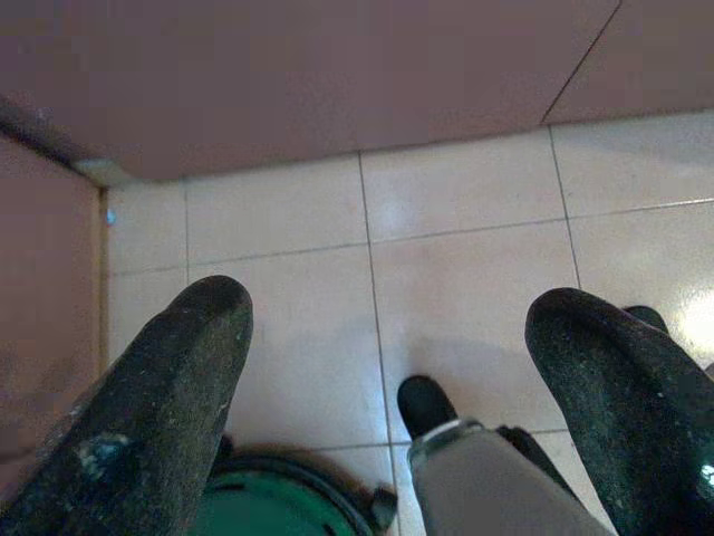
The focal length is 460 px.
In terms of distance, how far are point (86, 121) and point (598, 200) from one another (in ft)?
2.267

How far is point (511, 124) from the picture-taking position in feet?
2.104

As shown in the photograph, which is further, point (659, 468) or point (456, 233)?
point (456, 233)

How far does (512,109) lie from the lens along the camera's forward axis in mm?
601

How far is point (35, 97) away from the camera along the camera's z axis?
1.507ft

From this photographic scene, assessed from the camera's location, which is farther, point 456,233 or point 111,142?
point 456,233

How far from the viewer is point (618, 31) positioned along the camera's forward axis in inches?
17.78

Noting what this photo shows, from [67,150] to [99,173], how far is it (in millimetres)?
79

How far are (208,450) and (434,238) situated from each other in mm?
612

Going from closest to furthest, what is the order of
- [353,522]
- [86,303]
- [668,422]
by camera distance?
[668,422] → [353,522] → [86,303]

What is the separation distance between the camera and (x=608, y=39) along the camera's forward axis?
464mm

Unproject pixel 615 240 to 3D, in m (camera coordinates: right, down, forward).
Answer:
(0.369, -0.040, 0.651)

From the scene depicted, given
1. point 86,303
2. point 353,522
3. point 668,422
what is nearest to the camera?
point 668,422

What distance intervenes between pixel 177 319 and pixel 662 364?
7.7 cm

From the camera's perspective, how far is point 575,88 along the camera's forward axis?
559 millimetres

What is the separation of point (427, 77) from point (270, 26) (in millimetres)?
186

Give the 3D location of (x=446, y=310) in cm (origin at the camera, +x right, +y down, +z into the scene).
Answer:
(12.3, 6.3, 65.5)

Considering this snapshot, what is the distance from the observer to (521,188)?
66.9cm

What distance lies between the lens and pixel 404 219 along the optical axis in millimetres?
681

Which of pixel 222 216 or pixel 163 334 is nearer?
pixel 163 334

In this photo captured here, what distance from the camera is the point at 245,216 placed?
70.7cm

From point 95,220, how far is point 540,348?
0.744m

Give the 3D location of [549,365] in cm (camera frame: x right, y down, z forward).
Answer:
(3.9, 2.1, 9.4)
